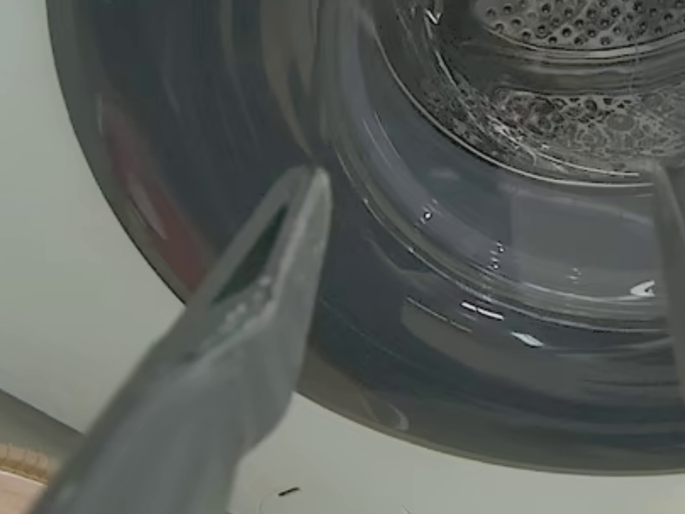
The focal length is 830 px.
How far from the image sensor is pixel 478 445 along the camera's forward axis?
1.500ft

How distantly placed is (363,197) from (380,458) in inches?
8.96

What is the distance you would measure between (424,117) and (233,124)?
0.308ft

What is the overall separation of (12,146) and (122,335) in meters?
0.134

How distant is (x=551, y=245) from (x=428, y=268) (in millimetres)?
71

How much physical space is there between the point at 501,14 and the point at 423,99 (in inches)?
2.15

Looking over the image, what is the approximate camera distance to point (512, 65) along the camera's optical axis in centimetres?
37.7

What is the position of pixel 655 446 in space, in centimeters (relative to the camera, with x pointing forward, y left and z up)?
(44.3, -17.1, -10.5)

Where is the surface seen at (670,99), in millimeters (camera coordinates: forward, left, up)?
(374, -157, 75)

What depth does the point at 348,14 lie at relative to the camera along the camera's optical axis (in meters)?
0.344

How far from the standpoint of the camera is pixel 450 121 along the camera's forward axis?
396 millimetres

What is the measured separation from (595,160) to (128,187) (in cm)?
22.1

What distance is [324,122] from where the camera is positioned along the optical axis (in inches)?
14.31

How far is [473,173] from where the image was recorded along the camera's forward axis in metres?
0.411

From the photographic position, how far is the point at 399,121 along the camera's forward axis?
385 mm

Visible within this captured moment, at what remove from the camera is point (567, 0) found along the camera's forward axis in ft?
1.148

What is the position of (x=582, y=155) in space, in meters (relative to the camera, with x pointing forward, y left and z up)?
(0.404, -0.121, 0.051)

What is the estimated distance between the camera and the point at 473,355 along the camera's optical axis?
0.436m
